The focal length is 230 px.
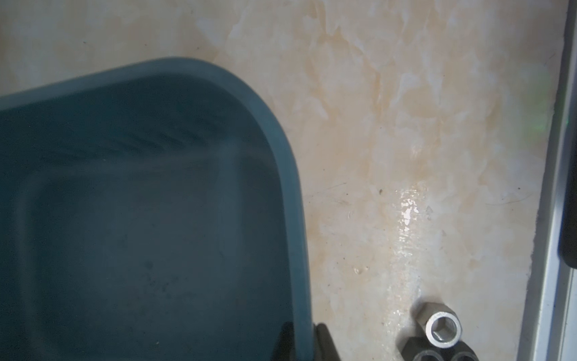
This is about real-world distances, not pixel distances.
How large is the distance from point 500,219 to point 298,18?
19.4 cm

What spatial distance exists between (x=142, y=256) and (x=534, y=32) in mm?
311

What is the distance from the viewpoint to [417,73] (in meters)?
0.161

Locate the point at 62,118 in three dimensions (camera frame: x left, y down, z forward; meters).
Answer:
(0.107, -0.027, 0.115)

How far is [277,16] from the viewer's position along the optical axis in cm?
17.1

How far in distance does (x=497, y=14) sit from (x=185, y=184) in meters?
0.242

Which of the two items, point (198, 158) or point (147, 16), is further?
point (147, 16)

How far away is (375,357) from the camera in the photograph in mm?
151

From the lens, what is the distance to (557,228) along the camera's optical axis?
145mm

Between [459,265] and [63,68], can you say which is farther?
[63,68]

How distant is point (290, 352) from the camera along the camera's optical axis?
6.9 cm

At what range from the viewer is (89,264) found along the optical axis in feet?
0.551

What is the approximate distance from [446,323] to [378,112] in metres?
0.144

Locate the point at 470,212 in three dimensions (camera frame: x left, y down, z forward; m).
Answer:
(-0.128, 0.021, 0.153)

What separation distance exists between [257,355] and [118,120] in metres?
0.158

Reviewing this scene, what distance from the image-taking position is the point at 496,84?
0.157m

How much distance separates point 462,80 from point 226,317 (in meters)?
0.227

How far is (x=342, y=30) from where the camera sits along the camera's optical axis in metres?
0.167

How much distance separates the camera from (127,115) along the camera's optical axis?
0.379 feet

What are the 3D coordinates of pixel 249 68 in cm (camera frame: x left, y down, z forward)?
(2.7, -7.4, 17.1)
